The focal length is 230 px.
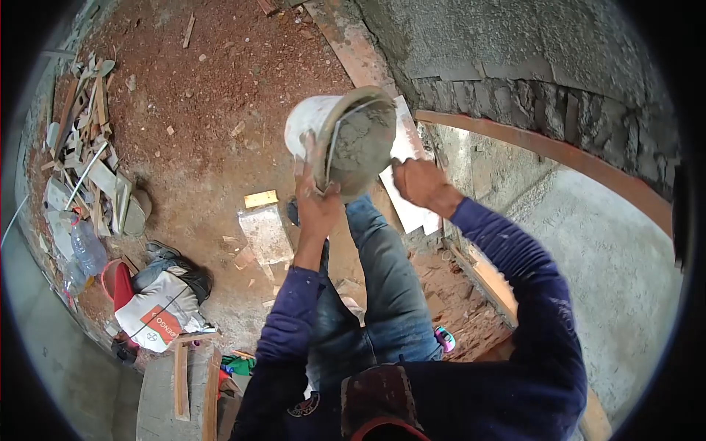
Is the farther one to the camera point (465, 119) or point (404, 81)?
point (404, 81)

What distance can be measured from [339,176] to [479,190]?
1112mm

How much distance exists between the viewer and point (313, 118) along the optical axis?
379 mm

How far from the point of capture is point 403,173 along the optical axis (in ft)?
1.339

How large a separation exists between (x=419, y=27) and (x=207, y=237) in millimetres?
1332

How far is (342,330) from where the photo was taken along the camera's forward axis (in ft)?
1.715

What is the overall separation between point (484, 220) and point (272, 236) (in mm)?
942

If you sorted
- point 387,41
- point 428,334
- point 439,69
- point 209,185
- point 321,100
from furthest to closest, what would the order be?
point 209,185
point 387,41
point 439,69
point 428,334
point 321,100

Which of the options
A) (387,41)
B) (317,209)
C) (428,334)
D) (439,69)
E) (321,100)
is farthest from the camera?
(387,41)

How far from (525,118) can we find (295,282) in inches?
22.63

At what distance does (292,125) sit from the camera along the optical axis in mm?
427

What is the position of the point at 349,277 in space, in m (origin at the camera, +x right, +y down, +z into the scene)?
(0.026, 0.360, 1.303)

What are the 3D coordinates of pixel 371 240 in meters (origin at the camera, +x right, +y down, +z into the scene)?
(0.080, 0.072, 0.667)

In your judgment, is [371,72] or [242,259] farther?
[242,259]

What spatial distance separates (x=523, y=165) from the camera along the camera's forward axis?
125.7 cm

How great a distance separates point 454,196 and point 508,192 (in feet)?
4.414

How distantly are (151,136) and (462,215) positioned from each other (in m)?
1.245

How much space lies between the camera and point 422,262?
1.443 m

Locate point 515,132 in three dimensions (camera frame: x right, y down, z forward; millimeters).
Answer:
(392, -193, 382)

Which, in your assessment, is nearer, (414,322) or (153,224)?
(414,322)

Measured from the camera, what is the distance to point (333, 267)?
1316 millimetres

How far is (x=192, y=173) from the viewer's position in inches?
34.77

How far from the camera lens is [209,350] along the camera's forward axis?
1.418 meters
